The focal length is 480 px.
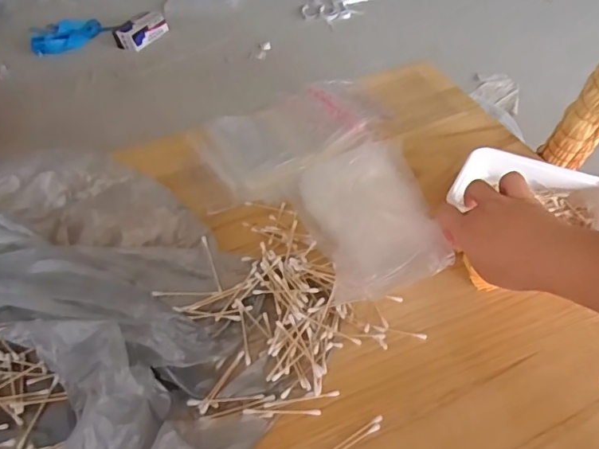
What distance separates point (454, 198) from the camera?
543 mm

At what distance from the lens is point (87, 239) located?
1.727ft

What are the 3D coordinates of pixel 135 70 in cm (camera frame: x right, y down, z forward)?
(-57.8, -54.6, 174.9)

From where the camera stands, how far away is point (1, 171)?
54.9cm

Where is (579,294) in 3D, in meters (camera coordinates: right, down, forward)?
(0.214, 0.053, 0.358)

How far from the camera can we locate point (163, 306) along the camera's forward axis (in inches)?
19.86

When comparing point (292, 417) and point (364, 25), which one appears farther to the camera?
point (364, 25)

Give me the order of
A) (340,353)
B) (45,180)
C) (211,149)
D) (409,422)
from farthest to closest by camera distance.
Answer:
(211,149) > (45,180) > (340,353) > (409,422)

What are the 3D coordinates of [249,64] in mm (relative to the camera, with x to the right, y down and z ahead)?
(-173, -561, 1710)

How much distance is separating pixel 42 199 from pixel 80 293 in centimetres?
15.1

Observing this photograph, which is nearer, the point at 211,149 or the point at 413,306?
the point at 413,306

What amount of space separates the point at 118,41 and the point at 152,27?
0.472 feet

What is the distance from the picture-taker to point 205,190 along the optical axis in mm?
640

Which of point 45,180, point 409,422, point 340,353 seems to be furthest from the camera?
point 45,180

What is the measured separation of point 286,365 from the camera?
47.3 centimetres

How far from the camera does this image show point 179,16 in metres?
1.960

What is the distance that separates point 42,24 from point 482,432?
2232 millimetres

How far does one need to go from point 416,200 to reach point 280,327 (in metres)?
0.222

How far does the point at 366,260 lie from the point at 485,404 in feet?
0.573

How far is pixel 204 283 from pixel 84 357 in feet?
0.474

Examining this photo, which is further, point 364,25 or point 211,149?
point 364,25

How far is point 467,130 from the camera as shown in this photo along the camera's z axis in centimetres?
67.3

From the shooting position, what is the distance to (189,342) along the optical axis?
0.455 meters
